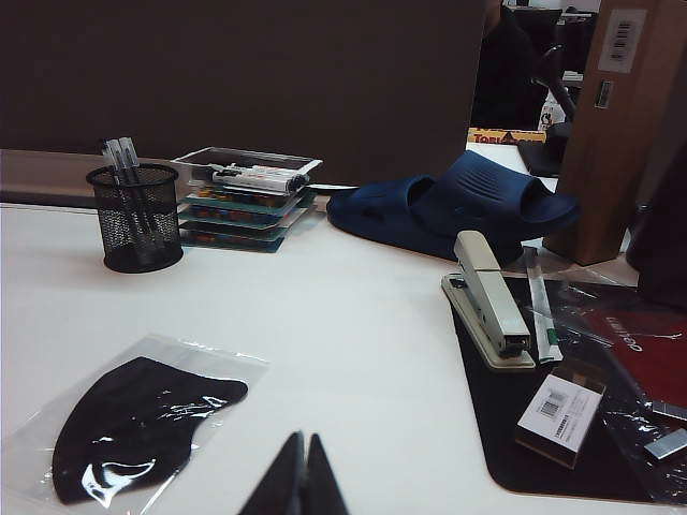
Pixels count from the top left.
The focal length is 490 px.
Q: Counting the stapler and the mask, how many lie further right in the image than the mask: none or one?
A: one
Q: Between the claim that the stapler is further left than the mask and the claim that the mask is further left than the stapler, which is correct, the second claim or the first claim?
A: the second claim
